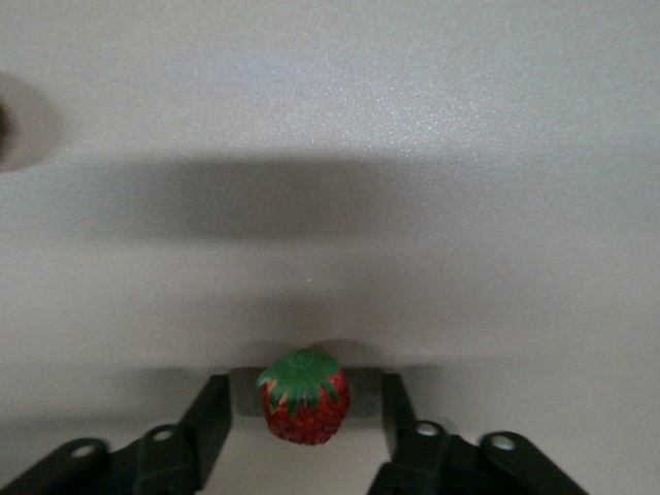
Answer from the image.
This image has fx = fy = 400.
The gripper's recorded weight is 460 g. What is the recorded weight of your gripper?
The gripper's recorded weight is 460 g.
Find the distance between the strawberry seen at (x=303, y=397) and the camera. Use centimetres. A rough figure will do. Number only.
14
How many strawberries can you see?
There is one strawberry.
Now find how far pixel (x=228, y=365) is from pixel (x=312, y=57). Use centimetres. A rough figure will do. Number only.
12
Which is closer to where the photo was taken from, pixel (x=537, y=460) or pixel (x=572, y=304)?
pixel (x=537, y=460)
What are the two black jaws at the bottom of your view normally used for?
They are normally used for gripping and holding objects.
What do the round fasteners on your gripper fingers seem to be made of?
They seem to be made of metal.
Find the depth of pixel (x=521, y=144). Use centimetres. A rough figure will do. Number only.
13
